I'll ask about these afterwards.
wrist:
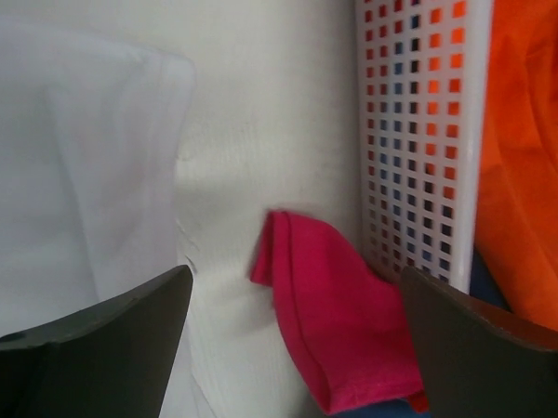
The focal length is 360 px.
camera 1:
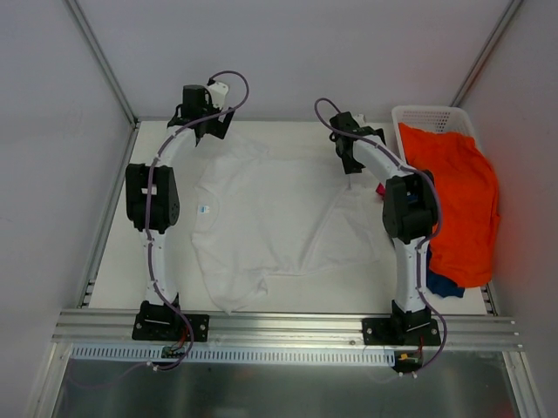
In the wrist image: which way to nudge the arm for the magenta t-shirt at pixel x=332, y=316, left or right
Right.
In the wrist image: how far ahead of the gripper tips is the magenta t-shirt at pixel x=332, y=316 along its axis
Approximately 2.3 centimetres.
